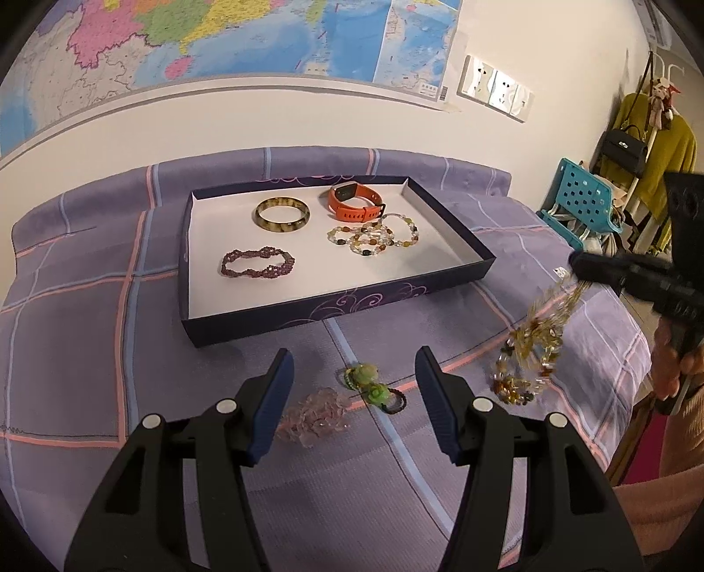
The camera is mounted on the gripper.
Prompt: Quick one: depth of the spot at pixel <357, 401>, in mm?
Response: 166 mm

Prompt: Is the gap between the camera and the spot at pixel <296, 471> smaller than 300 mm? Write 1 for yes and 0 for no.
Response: 1

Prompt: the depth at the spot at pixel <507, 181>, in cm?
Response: 57.9 cm

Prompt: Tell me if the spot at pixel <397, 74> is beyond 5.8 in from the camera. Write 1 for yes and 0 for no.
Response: 1

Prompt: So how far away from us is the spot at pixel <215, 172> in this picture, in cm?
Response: 31.0 cm

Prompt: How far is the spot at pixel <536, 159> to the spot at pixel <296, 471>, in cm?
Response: 87.5 cm

